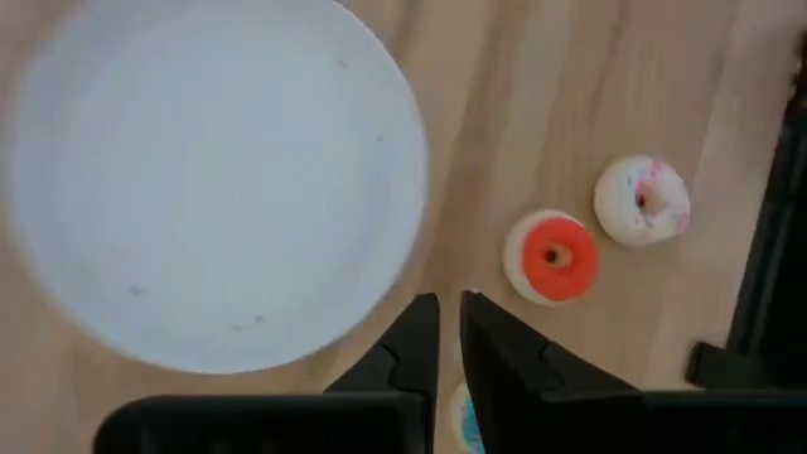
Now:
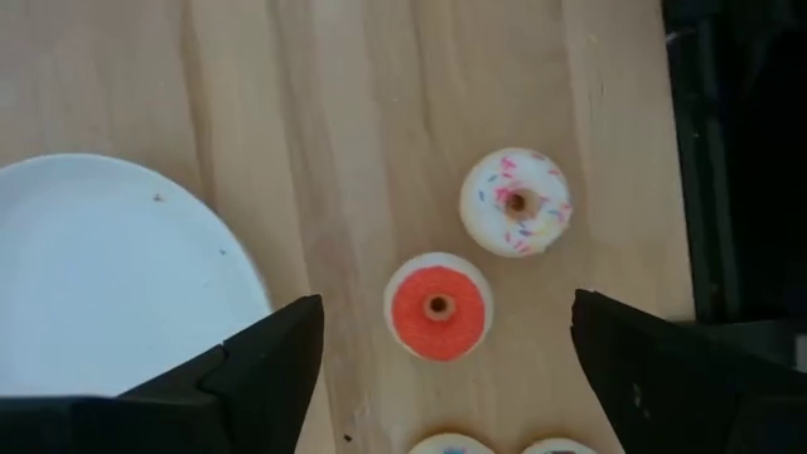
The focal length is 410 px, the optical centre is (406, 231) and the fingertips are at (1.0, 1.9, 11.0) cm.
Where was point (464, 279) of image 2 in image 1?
[589, 241]
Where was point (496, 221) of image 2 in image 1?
[631, 205]
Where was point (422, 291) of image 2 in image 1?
[553, 238]
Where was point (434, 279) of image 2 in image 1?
[567, 231]
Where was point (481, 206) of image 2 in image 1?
[624, 188]
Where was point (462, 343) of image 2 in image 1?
[570, 292]
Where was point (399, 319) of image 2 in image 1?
[527, 253]
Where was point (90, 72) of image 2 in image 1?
out of view
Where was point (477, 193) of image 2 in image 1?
[626, 177]
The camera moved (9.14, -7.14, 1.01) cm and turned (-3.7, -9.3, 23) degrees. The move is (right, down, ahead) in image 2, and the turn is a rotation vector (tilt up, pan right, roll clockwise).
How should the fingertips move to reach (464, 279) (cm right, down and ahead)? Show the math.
Match in image 1: (589, 241)
Lens distortion: small
Without the rotation = (589, 241) rotated by (3.7, 9.3, -23) degrees = (658, 121)
Parallax in x = 658 - 464 = 194 px
Pixels from centre = 658 - 406 = 252 px
Depth = (focal length * move right - pixels from centre * move ahead) / parallax = (410 * 9.14 - 252 * 1.01) / 194 = (3747.4 - 254.52) / 194 = 3492.88 / 194 = 18.0 cm
Right of the camera = (x - centre x) * depth / focal length = (464 - 406) * 18.0 / 410 = 2.5 cm
Down from the camera = (y - centre y) * depth / focal length = (279 - 231) * 18.0 / 410 = 2.1 cm
Offset = (right, down, depth) - fingertips = (2.5, 2.1, 18.0) - (1.0, 1.9, 11.0) = (1.5, 0.2, 7.0) cm
Between the fingers? no
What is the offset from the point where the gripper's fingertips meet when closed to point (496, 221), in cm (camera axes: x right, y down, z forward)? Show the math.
Match in image 1: (631, 205)
Lens distortion: small
Without the rotation = (631, 205) rotated by (3.7, 9.3, -23) degrees = (691, 64)
Parallax in x = 691 - 496 = 195 px
Pixels from centre = 691 - 406 = 285 px
Depth = (focal length * move right - pixels from centre * move ahead) / parallax = (410 * 9.14 - 285 * 1.01) / 195 = (3747.4 - 287.85) / 195 = 3459.55 / 195 = 17.7 cm
Right of the camera = (x - centre x) * depth / focal length = (496 - 406) * 17.7 / 410 = 3.9 cm
Down from the camera = (y - centre y) * depth / focal length = (221 - 231) * 17.7 / 410 = -0.4 cm
Offset = (right, down, depth) - fingertips = (3.9, -0.4, 17.7) - (1.0, 1.9, 11.0) = (2.9, -2.3, 6.7) cm
Between the fingers? no
